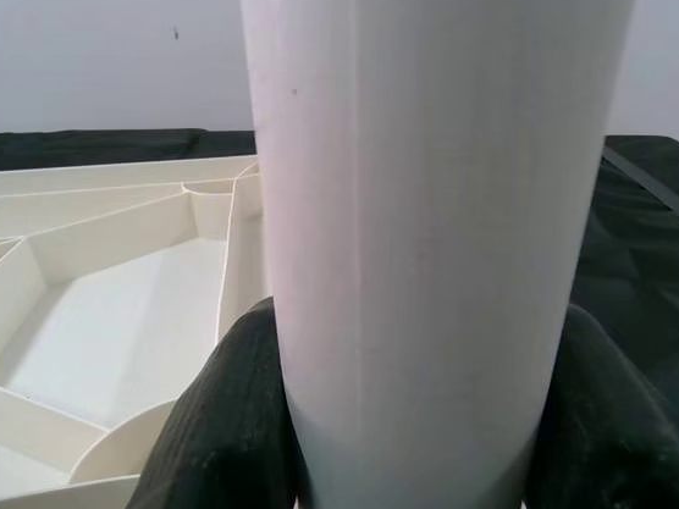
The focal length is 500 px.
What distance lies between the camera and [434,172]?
5.1 centimetres

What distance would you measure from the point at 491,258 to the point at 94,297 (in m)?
0.281

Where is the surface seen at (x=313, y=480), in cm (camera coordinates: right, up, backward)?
(-0.3, -3.0, -6.4)

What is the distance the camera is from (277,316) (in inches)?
2.42

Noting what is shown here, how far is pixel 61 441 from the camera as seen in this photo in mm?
179

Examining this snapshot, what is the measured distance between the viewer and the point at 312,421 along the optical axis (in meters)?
0.060

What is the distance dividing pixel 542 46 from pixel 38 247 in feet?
1.010

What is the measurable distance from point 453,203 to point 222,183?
29.9 cm

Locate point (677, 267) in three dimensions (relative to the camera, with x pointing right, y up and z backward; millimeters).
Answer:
(231, -9, -326)

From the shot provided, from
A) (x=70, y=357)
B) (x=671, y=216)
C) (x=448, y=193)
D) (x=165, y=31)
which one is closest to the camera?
(x=448, y=193)

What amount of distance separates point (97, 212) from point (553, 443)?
314mm

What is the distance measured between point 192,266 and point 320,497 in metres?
0.256

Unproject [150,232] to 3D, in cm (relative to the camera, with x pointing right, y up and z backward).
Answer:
(-12.0, 1.4, -31.7)

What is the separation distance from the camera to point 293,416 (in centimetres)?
6.3

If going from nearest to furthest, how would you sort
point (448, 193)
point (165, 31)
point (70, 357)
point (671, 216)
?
point (448, 193) < point (70, 357) < point (671, 216) < point (165, 31)

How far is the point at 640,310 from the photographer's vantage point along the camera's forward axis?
0.288 m

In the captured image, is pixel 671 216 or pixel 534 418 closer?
pixel 534 418

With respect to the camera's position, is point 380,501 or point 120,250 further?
point 120,250

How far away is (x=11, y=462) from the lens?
0.183m

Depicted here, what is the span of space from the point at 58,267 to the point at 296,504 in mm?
276

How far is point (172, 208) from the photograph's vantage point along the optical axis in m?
0.322

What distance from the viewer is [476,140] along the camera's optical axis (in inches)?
1.96

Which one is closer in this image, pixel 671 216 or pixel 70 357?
pixel 70 357
